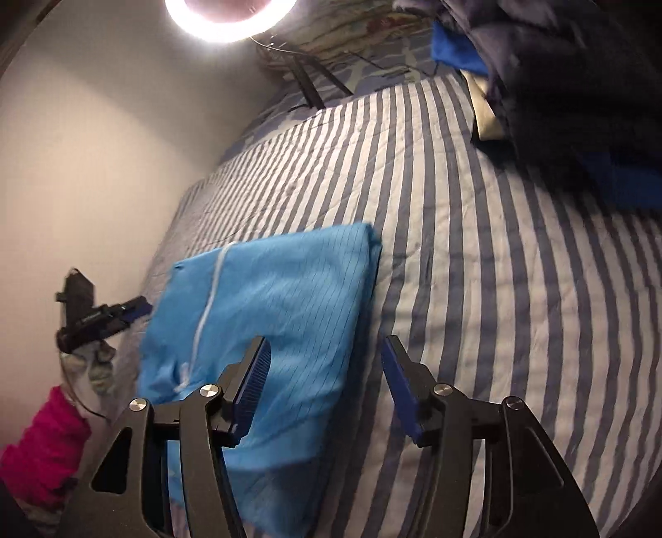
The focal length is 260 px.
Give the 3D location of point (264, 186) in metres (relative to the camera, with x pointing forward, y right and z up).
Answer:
(0.442, -0.110, 0.165)

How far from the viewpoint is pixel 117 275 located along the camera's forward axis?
519mm

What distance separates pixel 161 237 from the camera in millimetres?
628

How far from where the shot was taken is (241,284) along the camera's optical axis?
9.86 inches

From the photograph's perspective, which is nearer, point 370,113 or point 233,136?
point 370,113

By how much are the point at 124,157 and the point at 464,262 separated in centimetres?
81.9

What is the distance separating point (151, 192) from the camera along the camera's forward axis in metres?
0.589

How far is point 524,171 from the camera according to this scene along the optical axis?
18.3 centimetres

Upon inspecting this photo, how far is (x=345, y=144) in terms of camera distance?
0.380 meters

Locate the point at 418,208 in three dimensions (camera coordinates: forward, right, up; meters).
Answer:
(0.243, 0.097, 0.069)

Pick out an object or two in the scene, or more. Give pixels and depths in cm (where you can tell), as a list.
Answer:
- plain pale wall (83, 166)
- striped bed (497, 248): 17.5 cm

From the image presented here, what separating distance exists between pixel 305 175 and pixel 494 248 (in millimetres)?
306

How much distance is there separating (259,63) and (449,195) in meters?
1.179

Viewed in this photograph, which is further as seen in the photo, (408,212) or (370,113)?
(370,113)

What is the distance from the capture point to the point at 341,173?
0.343m

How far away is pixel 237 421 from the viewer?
0.069m

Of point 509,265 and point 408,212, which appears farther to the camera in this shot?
point 408,212
